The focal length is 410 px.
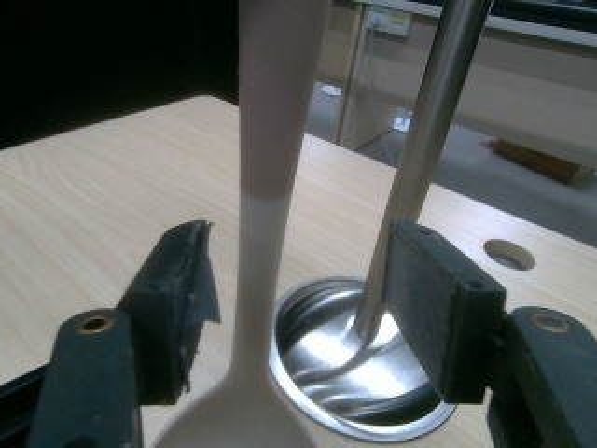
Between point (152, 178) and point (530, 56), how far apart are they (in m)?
1.373

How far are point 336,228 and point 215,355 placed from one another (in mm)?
197

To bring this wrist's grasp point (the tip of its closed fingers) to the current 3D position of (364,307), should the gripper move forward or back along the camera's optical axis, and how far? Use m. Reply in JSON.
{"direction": "forward", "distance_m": 0.172}

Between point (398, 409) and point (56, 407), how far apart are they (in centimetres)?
26.0

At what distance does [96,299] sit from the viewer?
1.034 ft

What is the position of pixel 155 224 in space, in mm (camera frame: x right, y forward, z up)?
(-146, 402, -1)

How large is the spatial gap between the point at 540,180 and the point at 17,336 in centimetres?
221.1

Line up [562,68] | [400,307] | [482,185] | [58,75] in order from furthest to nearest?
[482,185] > [562,68] > [58,75] > [400,307]

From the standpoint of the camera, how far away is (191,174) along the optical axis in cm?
48.8

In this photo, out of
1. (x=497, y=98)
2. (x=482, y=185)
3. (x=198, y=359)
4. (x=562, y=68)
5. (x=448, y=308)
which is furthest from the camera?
(x=482, y=185)

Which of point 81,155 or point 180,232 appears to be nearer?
point 180,232

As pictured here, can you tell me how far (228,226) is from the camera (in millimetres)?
413

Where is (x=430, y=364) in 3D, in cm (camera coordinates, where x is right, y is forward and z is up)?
(2.6, 8.5, -2.9)

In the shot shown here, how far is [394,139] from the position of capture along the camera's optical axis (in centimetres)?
214.0

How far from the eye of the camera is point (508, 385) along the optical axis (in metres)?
0.072

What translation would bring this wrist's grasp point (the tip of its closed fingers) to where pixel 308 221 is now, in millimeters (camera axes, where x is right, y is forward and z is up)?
(12, 326, 9)

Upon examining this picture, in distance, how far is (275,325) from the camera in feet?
1.025

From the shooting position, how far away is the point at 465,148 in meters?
2.222

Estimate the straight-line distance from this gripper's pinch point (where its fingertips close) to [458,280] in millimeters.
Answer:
48

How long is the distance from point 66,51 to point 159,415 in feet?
2.720

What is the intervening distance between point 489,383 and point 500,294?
1.8 cm

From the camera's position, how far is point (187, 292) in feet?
0.261

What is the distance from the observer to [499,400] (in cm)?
7.4

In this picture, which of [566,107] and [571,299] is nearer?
[571,299]

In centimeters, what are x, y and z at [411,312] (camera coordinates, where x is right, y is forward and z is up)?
(2.5, 9.3, -2.0)

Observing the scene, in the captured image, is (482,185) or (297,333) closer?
(297,333)

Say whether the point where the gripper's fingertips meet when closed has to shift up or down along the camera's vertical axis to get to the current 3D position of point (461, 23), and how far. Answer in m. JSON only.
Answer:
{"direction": "up", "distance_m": 0.091}
